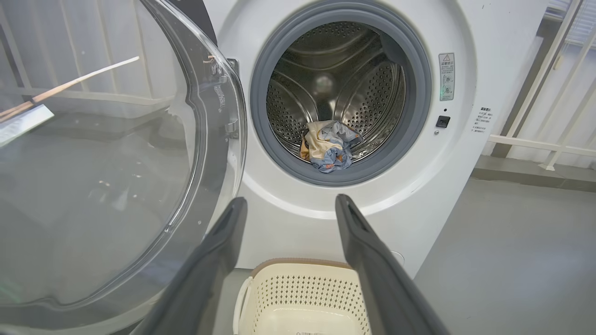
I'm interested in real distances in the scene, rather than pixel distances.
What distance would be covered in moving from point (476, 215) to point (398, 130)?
75.0 centimetres

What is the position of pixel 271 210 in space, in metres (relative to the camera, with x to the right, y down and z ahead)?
(-0.055, 0.103, 0.485)

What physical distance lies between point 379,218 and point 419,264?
0.194 meters

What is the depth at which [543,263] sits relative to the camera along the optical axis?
684 millimetres

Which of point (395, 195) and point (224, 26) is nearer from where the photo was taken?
point (224, 26)

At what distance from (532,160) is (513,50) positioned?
55.38 inches

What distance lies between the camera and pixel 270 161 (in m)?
0.447

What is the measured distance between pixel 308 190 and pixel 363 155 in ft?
0.478

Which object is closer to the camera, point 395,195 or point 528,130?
point 395,195

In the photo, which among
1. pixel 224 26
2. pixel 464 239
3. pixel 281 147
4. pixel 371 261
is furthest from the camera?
pixel 464 239

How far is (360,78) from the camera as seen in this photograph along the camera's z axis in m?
0.636

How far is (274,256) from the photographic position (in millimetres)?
548

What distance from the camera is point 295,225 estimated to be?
0.504 metres

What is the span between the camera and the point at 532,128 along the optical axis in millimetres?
1163

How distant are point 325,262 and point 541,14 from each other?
1.824 ft

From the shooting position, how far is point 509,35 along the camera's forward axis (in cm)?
32.5

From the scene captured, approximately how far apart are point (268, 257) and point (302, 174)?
236mm

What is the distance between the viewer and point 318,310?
0.511m

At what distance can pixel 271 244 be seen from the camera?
532 mm

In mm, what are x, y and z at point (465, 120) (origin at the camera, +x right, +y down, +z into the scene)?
(295, -73, 392)

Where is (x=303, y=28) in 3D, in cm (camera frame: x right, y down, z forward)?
(0.9, -19.9, 33.7)

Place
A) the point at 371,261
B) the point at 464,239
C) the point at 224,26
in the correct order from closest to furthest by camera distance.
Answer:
the point at 371,261
the point at 224,26
the point at 464,239

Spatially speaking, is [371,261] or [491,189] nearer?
[371,261]
